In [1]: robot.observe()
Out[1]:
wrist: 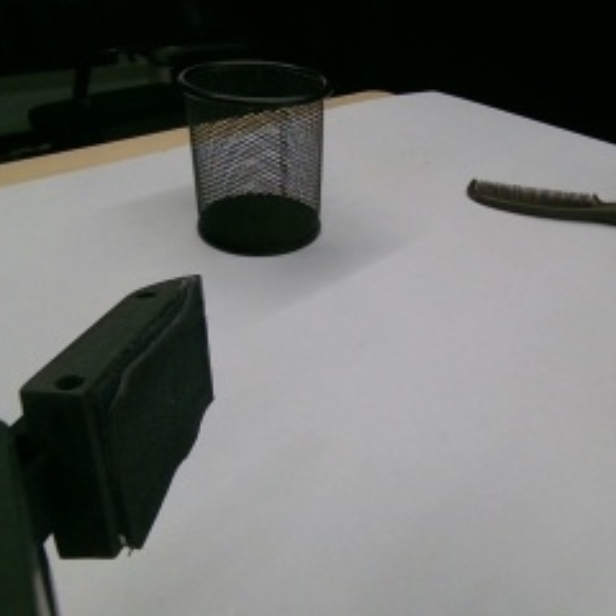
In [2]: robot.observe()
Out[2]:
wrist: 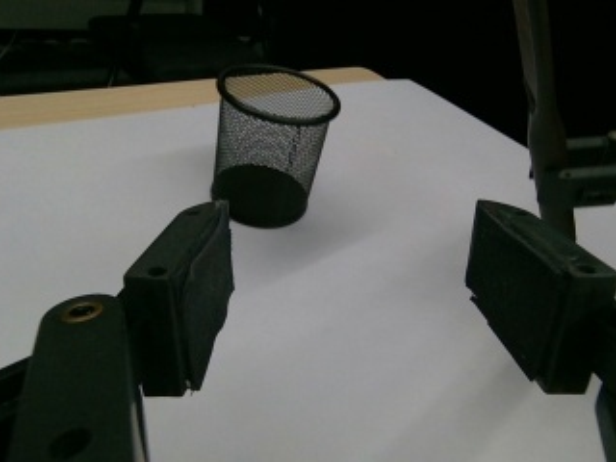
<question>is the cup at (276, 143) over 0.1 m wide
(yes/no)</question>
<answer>no</answer>
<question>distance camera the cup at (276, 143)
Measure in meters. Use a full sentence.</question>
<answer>The image puts the cup at (276, 143) at a depth of 0.288 m.</answer>
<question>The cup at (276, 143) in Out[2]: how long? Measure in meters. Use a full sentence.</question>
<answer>The longest visible dimension of the cup at (276, 143) in Out[2] is 0.128 m.</answer>
